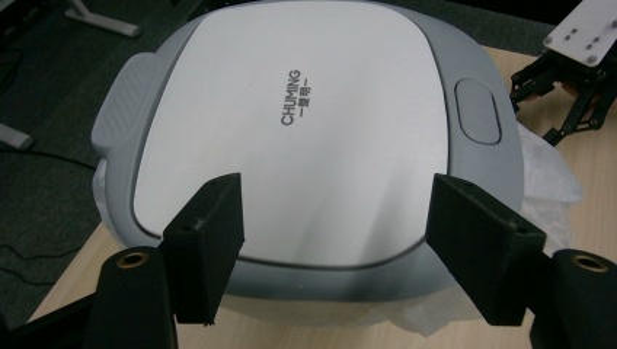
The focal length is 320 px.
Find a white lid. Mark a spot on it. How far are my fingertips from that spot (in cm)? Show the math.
Where the fingertips would meet: pixel (335, 195), depth ≈ 11.4 cm
White lid: pixel (336, 169), depth ≈ 14.6 cm
Forward = object depth − fingertip depth = 14.6 − 11.4 = 3.2 cm
Right of the fingertips ≈ 0.3 cm
Down from the fingertips ≈ -1.0 cm
Distance = √(forward² + right² + down²) = √(3.2² + 0.3² + (-1.0)²) = 3.4 cm
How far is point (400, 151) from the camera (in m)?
0.15
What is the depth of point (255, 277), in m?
0.13
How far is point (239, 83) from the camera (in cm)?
17.5
